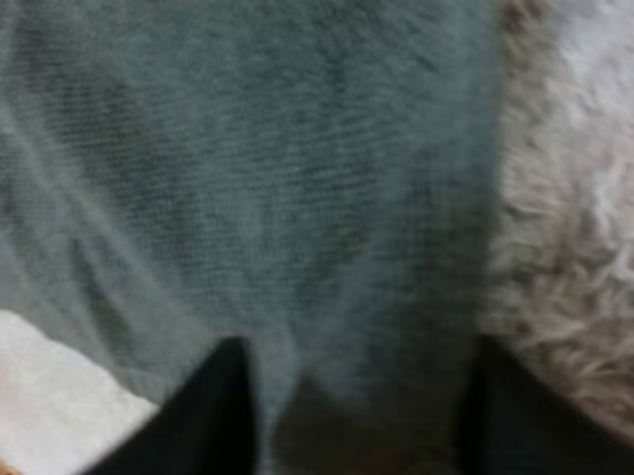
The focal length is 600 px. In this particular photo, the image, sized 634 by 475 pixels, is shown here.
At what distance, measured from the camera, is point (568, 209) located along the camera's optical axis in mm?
91

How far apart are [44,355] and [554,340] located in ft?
0.815

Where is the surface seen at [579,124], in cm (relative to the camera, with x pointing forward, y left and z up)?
(8.5, -3.6, 1.7)

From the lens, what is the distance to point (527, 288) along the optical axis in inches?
3.88

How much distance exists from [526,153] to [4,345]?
307 mm

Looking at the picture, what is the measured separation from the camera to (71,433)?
299 millimetres

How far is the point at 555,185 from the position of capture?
0.298 ft

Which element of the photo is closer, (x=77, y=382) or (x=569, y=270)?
(x=569, y=270)

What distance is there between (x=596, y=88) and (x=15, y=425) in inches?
15.09

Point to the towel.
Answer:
[259,178]

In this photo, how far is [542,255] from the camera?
0.096 meters

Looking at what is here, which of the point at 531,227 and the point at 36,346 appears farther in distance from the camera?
the point at 36,346

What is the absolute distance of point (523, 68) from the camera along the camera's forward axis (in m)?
0.088

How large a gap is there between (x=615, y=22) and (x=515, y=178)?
0.083 feet

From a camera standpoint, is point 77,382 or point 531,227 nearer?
point 531,227

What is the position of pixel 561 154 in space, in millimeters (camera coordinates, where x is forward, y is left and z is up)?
(89, -35, 13)

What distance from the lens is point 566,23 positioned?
0.268ft

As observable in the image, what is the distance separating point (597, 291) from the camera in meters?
0.092
